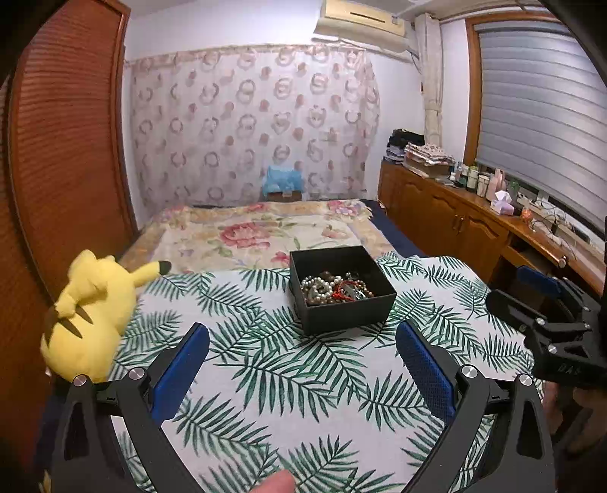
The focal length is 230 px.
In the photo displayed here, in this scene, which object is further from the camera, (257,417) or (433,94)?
(433,94)

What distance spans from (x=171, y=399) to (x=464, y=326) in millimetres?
408

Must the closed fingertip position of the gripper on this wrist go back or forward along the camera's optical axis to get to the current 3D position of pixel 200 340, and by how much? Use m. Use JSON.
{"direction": "back", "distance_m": 0.028}

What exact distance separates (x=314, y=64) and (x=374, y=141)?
96.2 centimetres

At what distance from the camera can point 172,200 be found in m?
1.934

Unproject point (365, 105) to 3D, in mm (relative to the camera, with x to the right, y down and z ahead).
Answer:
(578, -1425, 1797)

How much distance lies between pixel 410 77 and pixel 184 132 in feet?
7.405

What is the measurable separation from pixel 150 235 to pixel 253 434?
1.188 m

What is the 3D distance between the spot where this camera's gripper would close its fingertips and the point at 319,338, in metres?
0.190

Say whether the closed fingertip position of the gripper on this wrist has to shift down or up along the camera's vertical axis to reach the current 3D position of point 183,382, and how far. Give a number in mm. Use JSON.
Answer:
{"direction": "down", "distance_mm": 17}

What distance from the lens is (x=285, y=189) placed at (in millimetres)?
2000

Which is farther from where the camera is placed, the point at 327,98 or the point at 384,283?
the point at 327,98

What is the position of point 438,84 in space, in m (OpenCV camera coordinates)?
(1.237, -1.591, 1.423)

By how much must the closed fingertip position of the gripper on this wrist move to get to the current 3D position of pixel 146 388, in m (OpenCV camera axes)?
(-0.055, 0.011, -0.072)

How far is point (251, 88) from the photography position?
1.580m

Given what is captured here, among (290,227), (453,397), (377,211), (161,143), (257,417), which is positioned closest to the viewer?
(453,397)

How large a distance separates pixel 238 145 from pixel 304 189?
2.432 feet

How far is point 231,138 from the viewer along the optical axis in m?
1.781

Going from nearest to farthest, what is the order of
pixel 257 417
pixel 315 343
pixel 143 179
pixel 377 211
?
pixel 257 417 < pixel 315 343 < pixel 377 211 < pixel 143 179

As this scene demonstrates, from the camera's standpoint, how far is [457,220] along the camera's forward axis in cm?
129.2

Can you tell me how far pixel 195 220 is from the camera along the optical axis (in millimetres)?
1271

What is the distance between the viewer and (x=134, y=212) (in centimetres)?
189.3

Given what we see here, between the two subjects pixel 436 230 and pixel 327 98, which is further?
pixel 327 98

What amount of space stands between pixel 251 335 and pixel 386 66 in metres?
2.512

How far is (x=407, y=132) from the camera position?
1.798 meters

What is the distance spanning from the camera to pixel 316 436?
19.1 centimetres

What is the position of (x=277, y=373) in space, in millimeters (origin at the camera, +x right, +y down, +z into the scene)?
(-31, 139, 257)
